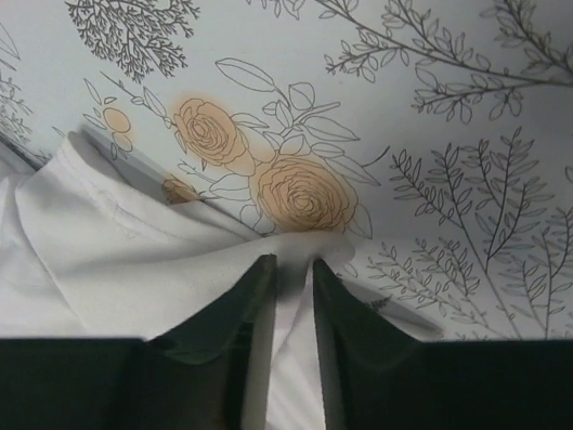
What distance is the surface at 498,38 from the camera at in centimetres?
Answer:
Approx. 9.7 centimeters
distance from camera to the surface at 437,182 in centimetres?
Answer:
Approx. 12.8 centimeters
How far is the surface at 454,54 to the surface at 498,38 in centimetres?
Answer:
Approx. 1.0 centimeters
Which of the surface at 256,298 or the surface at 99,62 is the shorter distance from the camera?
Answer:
The surface at 256,298
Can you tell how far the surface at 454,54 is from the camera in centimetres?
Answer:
Approx. 10.3 centimeters
